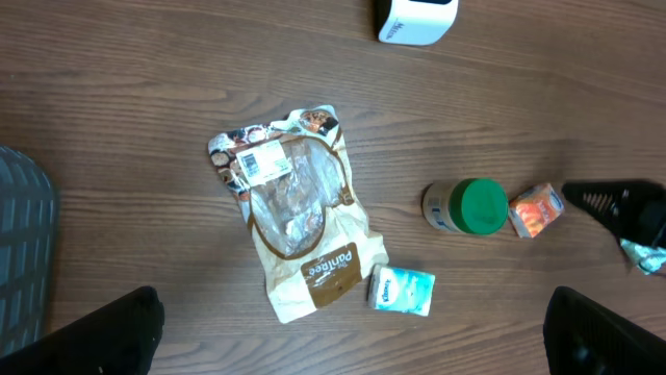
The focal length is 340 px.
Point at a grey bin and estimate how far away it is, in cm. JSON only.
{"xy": [28, 194], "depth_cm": 25.3}
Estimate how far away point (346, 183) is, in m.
0.403
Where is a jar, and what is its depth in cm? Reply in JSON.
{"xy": [465, 204], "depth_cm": 37.4}
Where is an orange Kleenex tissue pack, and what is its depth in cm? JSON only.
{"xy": [537, 207], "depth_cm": 47.2}
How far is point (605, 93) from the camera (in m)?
0.559
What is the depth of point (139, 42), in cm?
36.4
